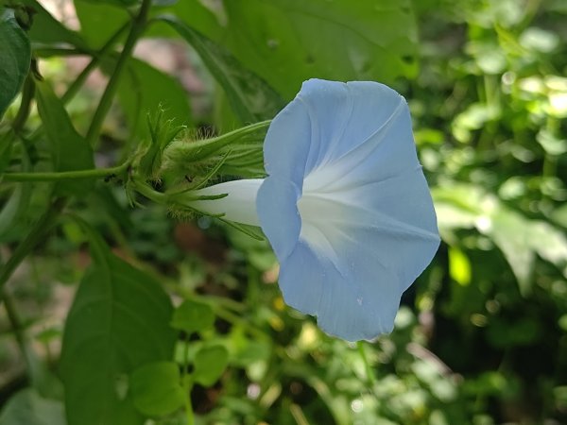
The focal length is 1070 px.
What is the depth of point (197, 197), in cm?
15.7
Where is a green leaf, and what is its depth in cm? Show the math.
Position in the image: (232, 77)
Edge pixels: (162, 17), (272, 117)
Size in pixels = √((272 − 162)² + (117 − 17)²) = 149 px
True size ≈ 2.8 cm
Distance = focal length × true size ÷ size in pixels = 1070 × 2.8 ÷ 149 = 20.1 cm
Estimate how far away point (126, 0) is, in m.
0.195
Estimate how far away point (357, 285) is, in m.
0.157
